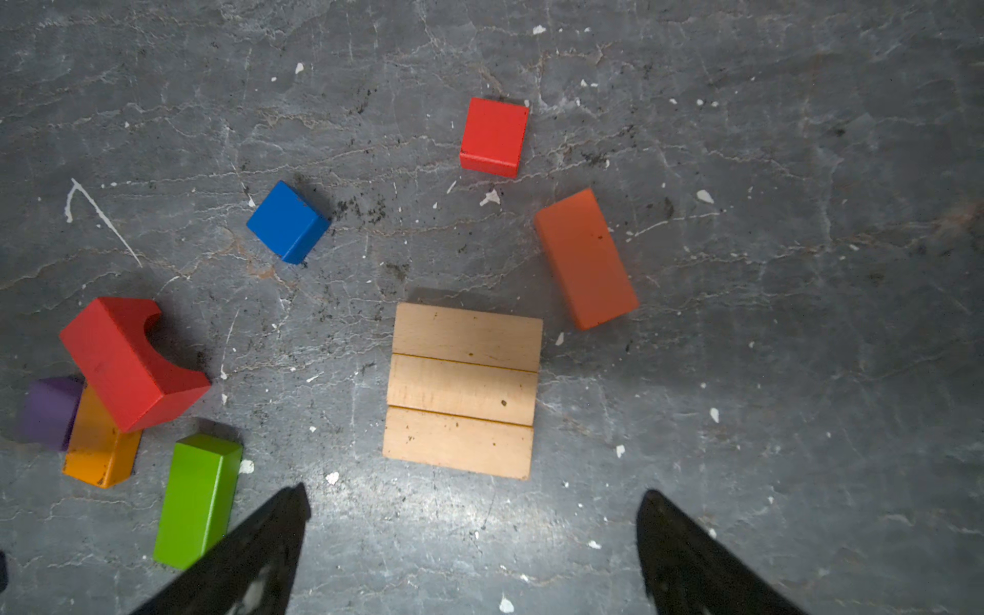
Now find how far the dark orange bar seen at <586, 258> is from the red cube seen at <493, 136>. [metres] Reply in plain English. Answer: It comes to 0.073 m.
Tell me the width of the red cube seen at <493, 136> in the real world. [metres] Reply in plain English. Answer: Around 0.030 m across.
open gripper how much for the dark orange bar? [metres] Reply in plain English. Answer: Somewhere near 0.032 m.
How long would the dark orange bar be if I held it up to a ruler? [metres] Reply in plain English. Answer: I'd guess 0.060 m.
Estimate the camera's range to the blue cube seen at <287, 221>. [metres] Reply in plain English. Answer: About 0.182 m.
